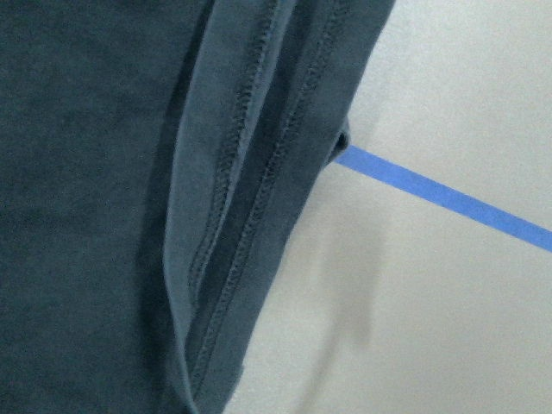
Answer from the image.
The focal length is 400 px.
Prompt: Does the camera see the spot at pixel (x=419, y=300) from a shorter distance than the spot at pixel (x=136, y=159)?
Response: no

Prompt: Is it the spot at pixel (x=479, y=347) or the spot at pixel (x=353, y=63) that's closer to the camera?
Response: the spot at pixel (x=353, y=63)

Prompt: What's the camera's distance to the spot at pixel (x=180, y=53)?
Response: approximately 14.5 cm

